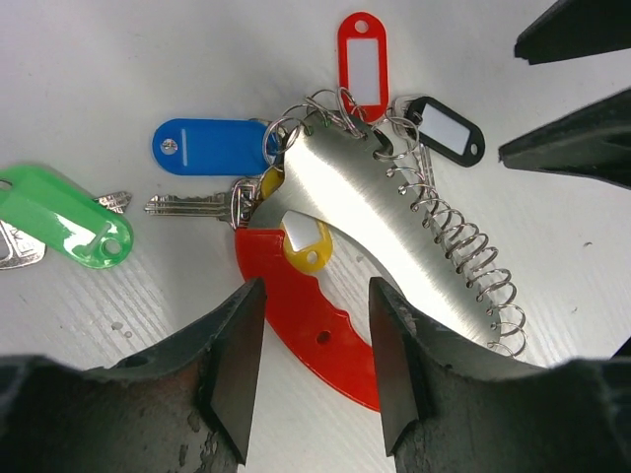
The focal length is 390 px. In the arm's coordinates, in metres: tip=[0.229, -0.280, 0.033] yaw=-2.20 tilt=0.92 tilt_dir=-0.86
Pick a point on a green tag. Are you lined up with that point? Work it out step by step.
Green tag: at (40, 204)
Where the gripper would land if it went straight down: (303, 280)
Offset right in the picture ≈ -0.095 m
Offset up in the picture ≈ 0.031 m
Picture right, in the arm's axes = (cos(yaw), sin(yaw)) = (cos(-2.20), sin(-2.20)) = (-0.589, -0.808)
Picture up, in the arm's axes = (-sin(yaw), cos(yaw)) = (0.808, -0.589)
Move = offset right × picture right + offset up × picture up = -0.095 × (-0.589, -0.808) + 0.031 × (0.808, -0.589) = (0.081, 0.059) m
New position = tip + move = (0.229, -0.280) + (0.081, 0.059) = (0.310, -0.221) m
Length of the move = √(0.081² + 0.059²) = 0.100 m
Lined up (within 0.02 m)? 0.100 ≥ 0.02, so no
